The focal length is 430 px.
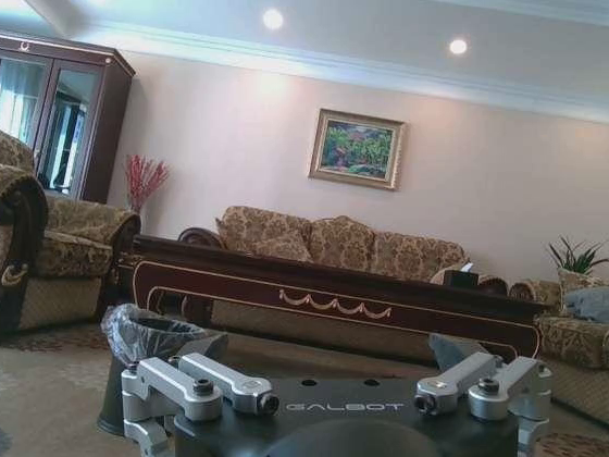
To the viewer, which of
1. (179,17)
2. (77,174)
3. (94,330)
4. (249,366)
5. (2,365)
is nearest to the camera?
(2,365)

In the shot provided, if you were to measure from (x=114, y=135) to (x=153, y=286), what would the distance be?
2.664 metres

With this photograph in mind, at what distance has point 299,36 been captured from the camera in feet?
12.502

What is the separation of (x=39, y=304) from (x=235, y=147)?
96.77 inches

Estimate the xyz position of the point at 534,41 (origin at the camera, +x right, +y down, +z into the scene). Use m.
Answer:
(1.785, -1.448, 3.311)

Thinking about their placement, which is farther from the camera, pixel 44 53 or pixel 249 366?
pixel 44 53

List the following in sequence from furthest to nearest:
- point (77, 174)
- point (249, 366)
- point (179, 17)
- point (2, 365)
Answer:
point (179, 17) → point (77, 174) → point (249, 366) → point (2, 365)

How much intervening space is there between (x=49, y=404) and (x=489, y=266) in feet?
11.580

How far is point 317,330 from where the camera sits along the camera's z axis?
2.831 meters

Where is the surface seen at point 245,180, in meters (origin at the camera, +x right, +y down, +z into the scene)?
(-0.542, -0.442, 3.941)

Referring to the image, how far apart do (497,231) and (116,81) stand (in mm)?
3640

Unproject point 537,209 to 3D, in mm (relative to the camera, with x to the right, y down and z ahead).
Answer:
(2113, -172, 3821)

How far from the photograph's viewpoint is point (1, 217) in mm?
1535

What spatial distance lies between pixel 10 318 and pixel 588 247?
4.289 m

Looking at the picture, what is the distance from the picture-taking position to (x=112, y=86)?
3754 mm

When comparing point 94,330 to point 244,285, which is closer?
point 244,285

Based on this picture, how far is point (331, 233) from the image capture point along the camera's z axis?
11.729 ft

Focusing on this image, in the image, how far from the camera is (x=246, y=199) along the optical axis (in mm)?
3921

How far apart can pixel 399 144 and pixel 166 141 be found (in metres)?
2.151

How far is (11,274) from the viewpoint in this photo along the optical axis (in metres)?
1.607

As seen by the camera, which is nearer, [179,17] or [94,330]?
[94,330]

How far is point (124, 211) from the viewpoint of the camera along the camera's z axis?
8.023ft

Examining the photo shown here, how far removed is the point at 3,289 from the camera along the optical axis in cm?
158.5
